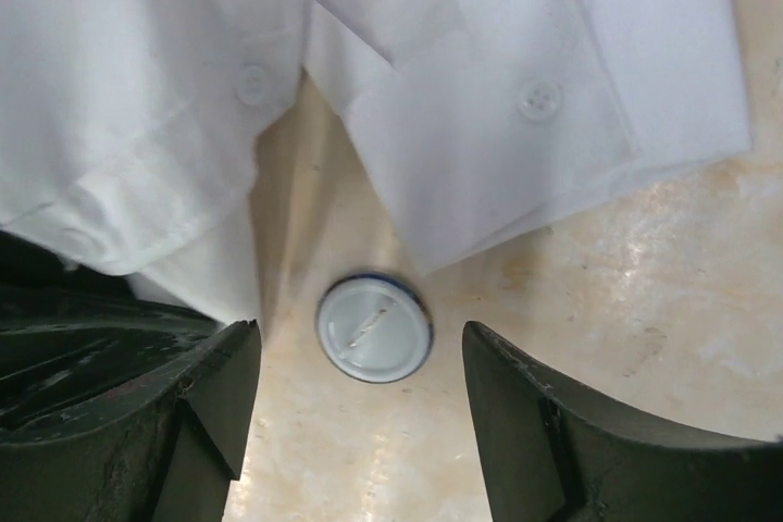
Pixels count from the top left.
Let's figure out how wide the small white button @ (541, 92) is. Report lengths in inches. 0.4 inches
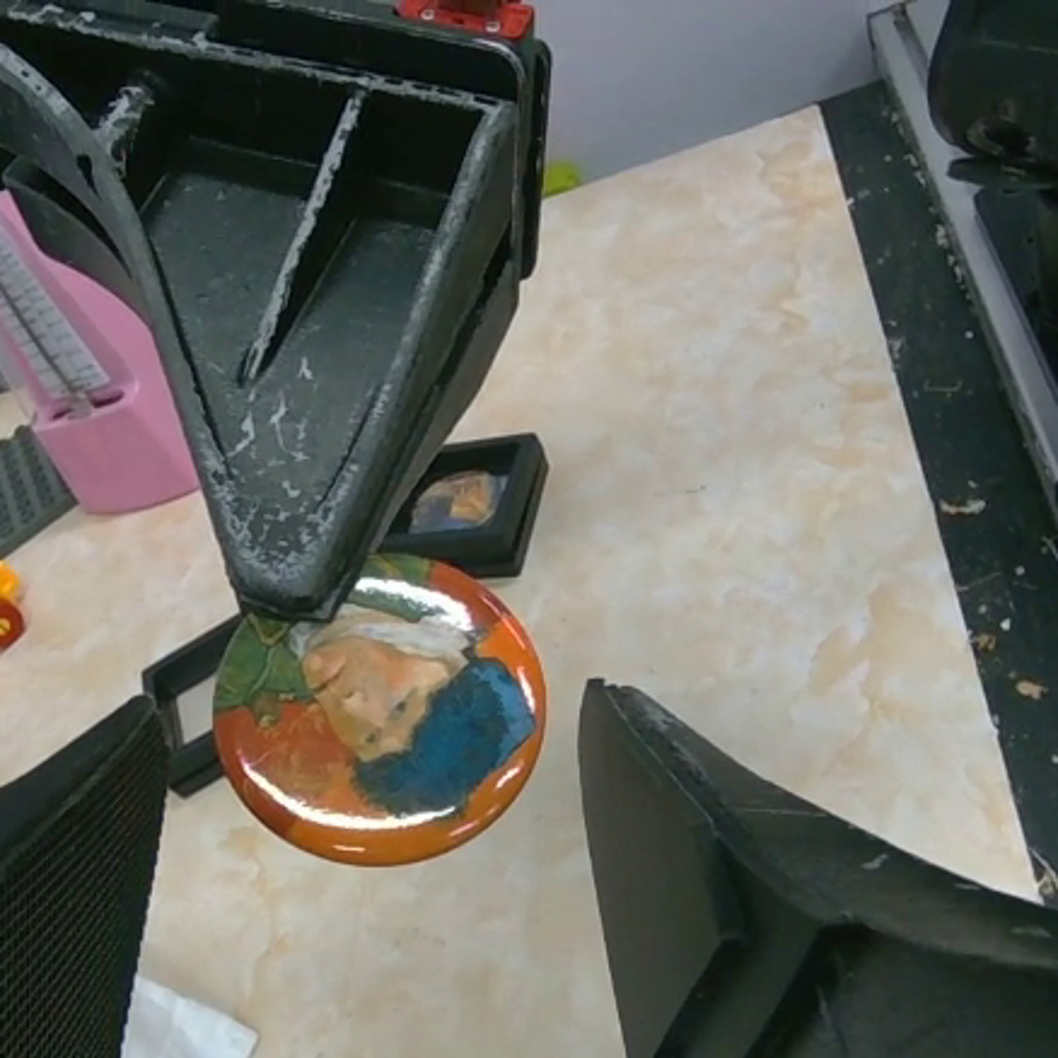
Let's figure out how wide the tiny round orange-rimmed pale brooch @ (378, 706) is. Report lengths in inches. 1.7 inches
